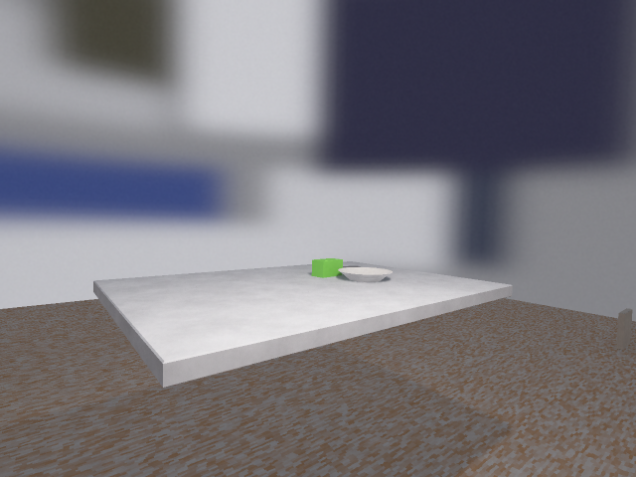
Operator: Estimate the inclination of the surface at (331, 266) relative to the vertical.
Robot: 0°.
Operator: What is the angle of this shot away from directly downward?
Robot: 87°.
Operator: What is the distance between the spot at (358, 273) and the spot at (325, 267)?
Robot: 10.2 centimeters.
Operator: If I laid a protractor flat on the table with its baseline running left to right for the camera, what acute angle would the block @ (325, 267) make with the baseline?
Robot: 44°.
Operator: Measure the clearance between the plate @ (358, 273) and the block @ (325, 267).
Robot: 1.0 centimeters.
